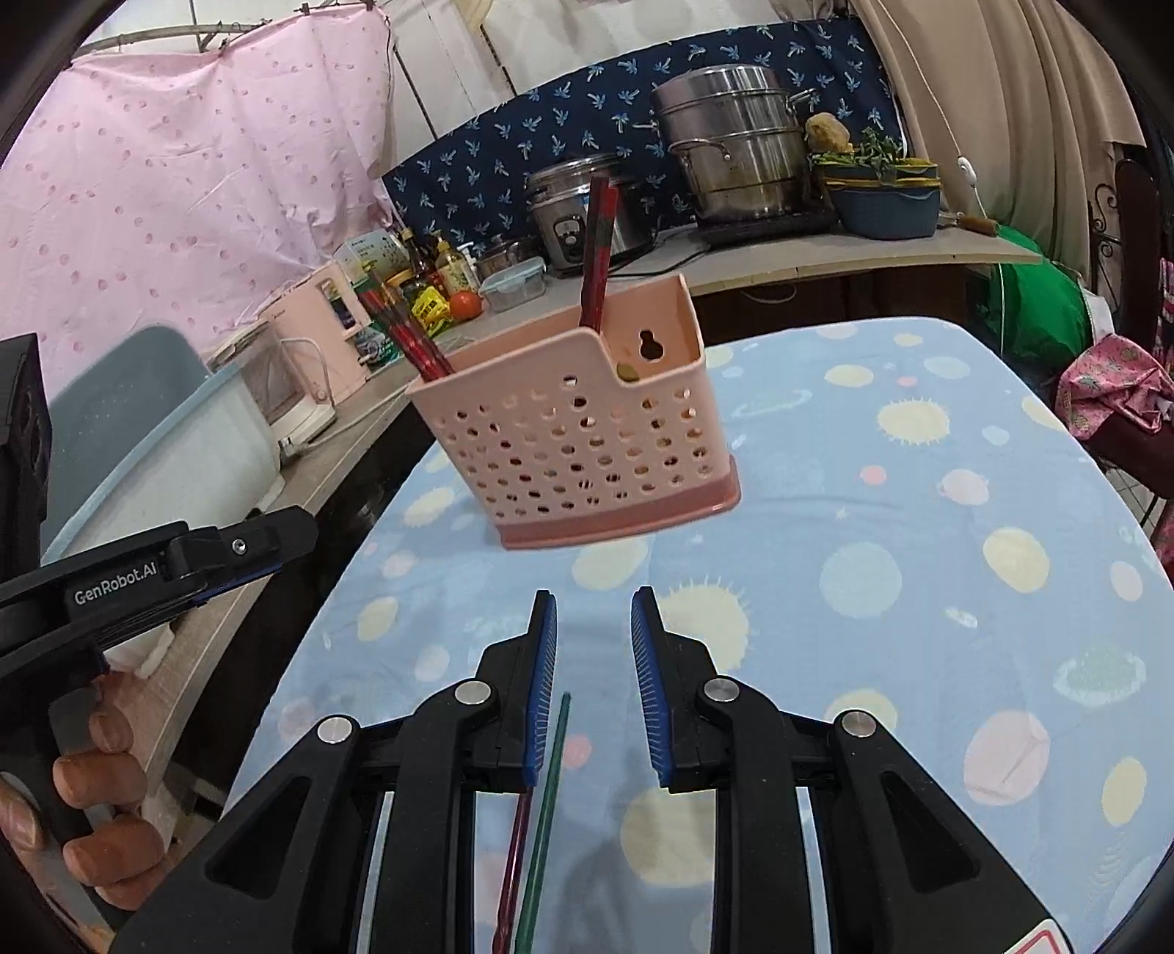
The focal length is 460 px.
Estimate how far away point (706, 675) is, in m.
0.084
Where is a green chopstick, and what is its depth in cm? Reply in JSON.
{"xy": [536, 872], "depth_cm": 15.6}
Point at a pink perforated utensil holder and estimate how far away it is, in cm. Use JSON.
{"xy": [569, 452], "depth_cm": 28.1}
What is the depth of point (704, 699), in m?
0.073
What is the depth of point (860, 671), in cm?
17.7
